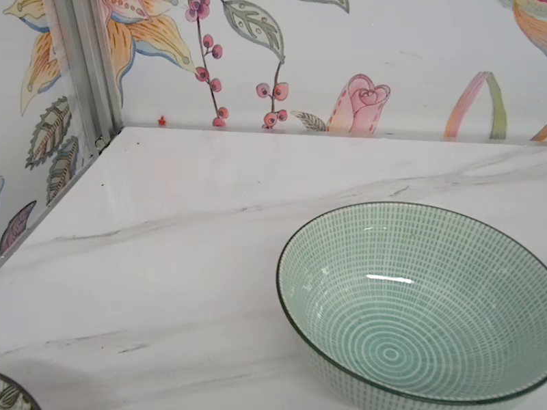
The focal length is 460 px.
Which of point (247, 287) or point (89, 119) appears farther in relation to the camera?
point (89, 119)

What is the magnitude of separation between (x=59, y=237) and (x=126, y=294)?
3.43 inches

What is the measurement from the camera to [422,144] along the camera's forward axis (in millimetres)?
434

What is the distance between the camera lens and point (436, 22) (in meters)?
0.441

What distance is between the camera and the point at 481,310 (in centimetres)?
23.5

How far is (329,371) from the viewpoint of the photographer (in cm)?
17.8

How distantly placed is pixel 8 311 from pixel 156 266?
0.322 feet

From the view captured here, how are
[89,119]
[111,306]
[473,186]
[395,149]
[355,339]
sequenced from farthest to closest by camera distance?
[89,119]
[395,149]
[473,186]
[111,306]
[355,339]

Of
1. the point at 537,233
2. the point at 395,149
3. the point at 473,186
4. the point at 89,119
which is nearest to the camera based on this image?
the point at 537,233

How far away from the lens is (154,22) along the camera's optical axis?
0.467 meters

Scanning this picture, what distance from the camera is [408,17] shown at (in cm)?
44.1

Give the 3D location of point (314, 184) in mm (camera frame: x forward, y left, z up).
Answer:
(383, -29, 15)

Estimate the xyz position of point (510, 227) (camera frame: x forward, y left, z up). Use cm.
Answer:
(33.8, -15.2, -1.5)

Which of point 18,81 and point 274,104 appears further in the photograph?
point 274,104

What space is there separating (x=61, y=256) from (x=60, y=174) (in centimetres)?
18.9

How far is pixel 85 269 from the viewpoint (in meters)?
0.299

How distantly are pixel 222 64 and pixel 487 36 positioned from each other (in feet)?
0.775

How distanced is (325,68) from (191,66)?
13.7cm

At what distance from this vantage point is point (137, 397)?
0.223 meters

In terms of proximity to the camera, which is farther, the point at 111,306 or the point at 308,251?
the point at 111,306

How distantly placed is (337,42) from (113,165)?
23.6cm

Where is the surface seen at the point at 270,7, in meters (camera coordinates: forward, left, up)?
(0.450, 0.007, 0.173)

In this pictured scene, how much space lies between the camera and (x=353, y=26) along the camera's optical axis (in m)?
0.450
